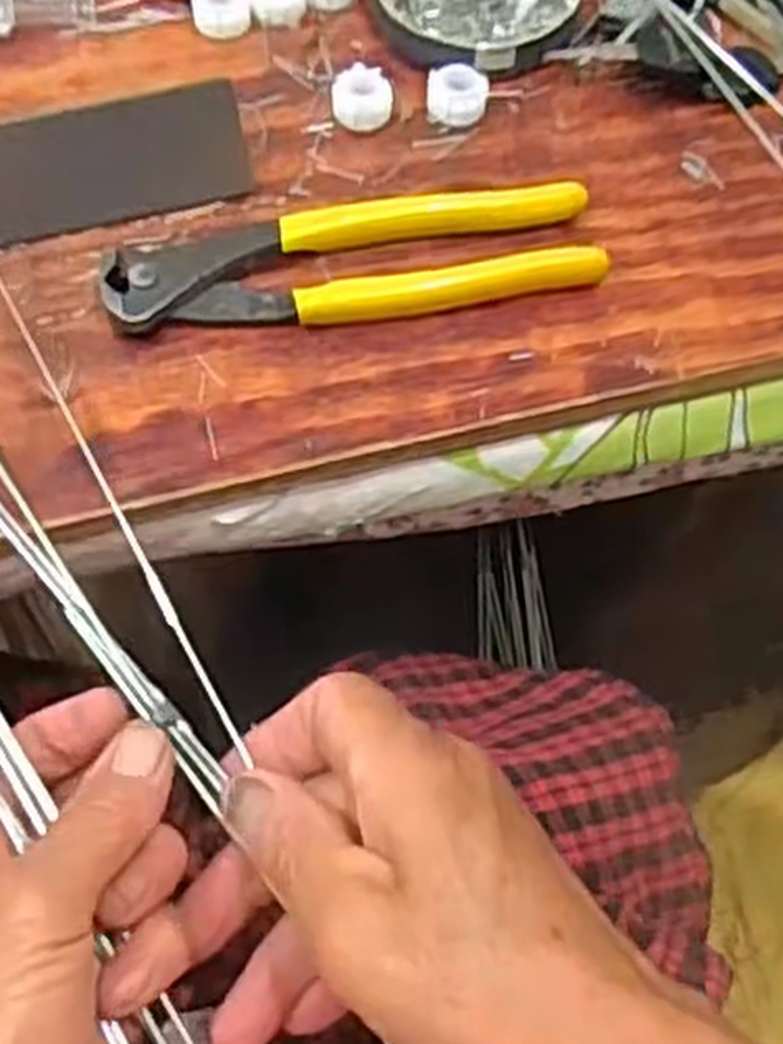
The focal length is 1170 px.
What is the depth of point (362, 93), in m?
0.415
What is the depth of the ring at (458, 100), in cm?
42.7
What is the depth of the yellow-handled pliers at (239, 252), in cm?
39.0
